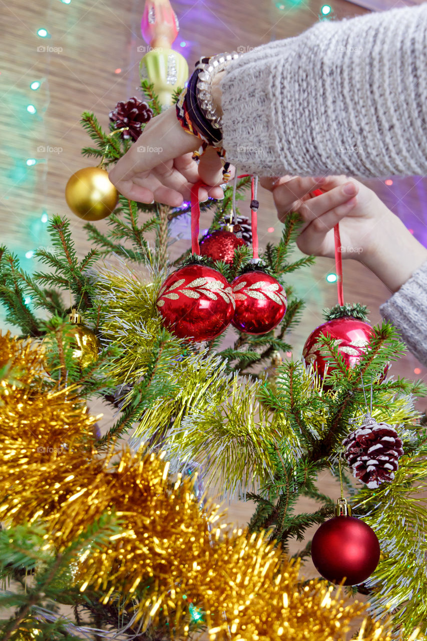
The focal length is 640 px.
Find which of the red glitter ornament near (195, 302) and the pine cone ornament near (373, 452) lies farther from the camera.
the red glitter ornament
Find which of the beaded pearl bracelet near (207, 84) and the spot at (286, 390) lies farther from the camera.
the beaded pearl bracelet near (207, 84)
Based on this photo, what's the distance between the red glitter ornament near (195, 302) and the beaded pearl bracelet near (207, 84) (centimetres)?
19.1 centimetres
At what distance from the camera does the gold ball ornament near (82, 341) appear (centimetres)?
52.4 centimetres
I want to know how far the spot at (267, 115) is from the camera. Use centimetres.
49.9 centimetres
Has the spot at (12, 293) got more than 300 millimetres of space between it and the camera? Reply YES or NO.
YES
